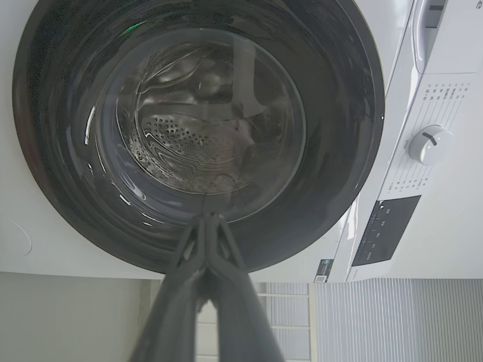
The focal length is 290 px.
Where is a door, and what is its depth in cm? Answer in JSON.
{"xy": [72, 196], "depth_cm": 45.7}
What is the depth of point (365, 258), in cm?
56.0
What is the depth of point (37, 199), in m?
0.510
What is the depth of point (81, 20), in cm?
32.6
